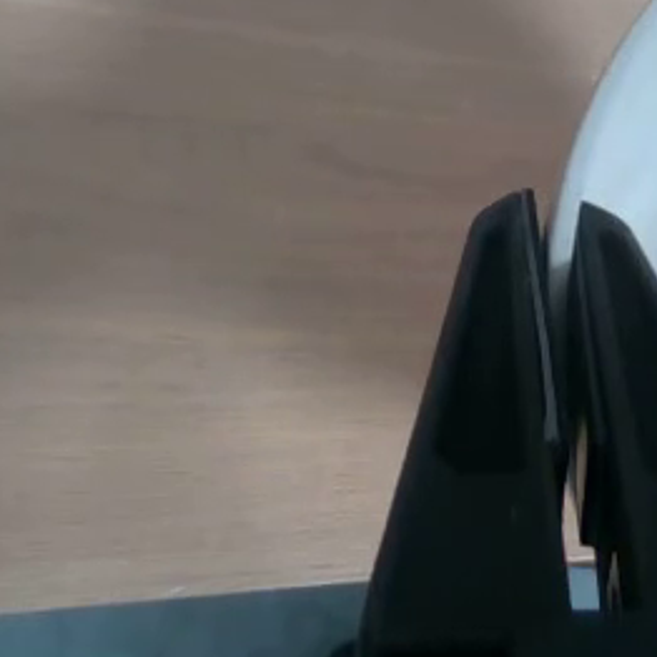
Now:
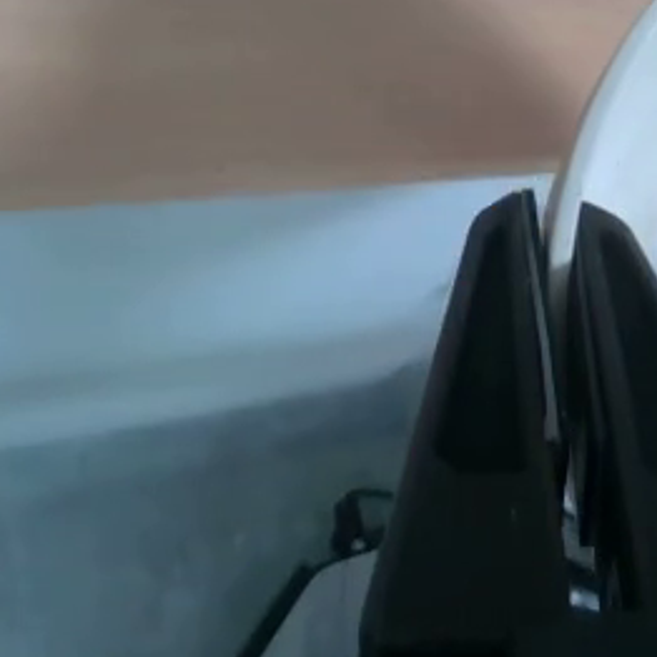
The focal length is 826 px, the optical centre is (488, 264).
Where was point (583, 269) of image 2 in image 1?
on the gripper
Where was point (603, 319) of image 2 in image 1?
on the gripper
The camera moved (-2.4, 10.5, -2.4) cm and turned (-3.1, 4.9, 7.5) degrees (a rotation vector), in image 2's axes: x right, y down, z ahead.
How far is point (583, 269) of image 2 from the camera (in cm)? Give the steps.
In image 1: it moves with the camera, so can't triangulate
Depth by eye ≈ 10.1 cm
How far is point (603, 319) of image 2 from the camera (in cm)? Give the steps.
In image 1: it moves with the camera, so can't triangulate
Depth by eye ≈ 9.5 cm
